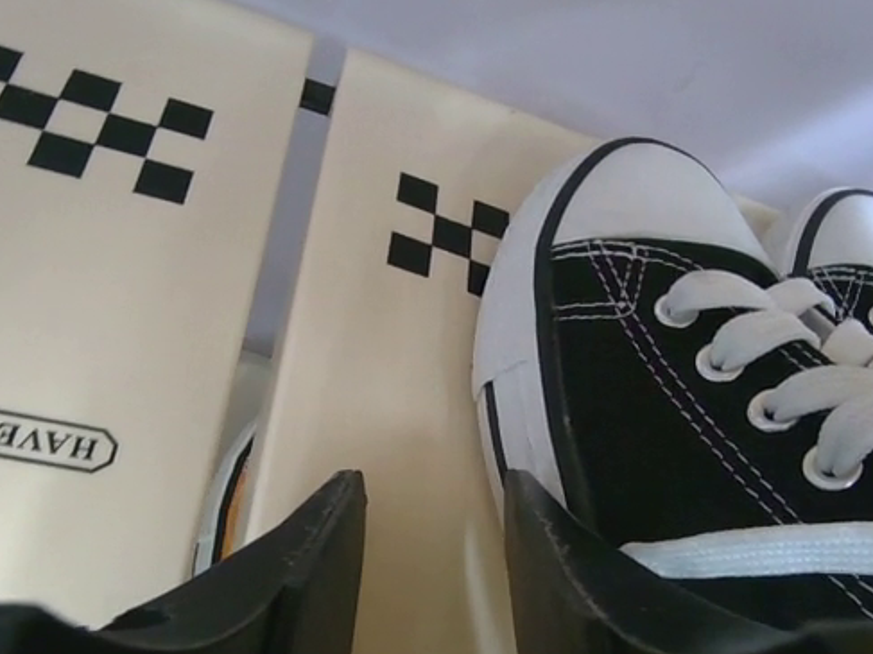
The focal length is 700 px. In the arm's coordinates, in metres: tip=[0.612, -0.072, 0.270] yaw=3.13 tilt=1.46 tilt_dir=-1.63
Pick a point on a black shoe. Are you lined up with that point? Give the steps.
Black shoe: at (656, 380)
Where the gripper would land if it went straight down: (416, 503)
Offset right in the image ≈ 0.039 m
Offset up in the image ≈ 0.017 m
Image right, in the arm's axes = (cos(yaw), sin(yaw)) = (cos(3.13), sin(3.13)) = (-1.000, 0.012)
Image up, in the arm's axes = (-sin(yaw), cos(yaw)) = (-0.012, -1.000)
Move = offset right × image right + offset up × image up = 0.039 × (-1.000, 0.012) + 0.017 × (-0.012, -1.000) = (-0.039, -0.017) m
Goal = tip + move = (0.612, -0.072) + (-0.039, -0.017) = (0.573, -0.089) m
Length of the move = √((-0.039)² + (-0.017)²) = 0.043 m
Lined up (within 0.02 m)? 0.043 ≥ 0.02, so no
